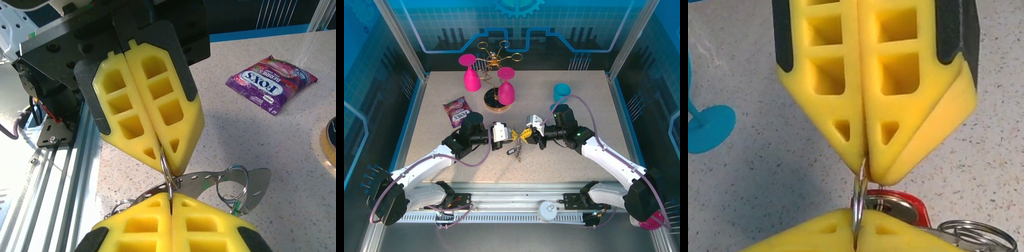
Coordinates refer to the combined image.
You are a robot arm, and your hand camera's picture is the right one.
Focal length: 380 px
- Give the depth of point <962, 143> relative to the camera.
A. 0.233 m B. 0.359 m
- B
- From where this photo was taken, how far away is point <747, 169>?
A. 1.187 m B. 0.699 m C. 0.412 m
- C
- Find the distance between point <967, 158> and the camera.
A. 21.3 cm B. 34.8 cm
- B
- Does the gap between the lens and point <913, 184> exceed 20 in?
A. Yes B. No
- B
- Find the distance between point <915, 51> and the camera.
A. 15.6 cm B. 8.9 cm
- B
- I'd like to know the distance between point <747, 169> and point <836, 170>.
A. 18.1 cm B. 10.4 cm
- B
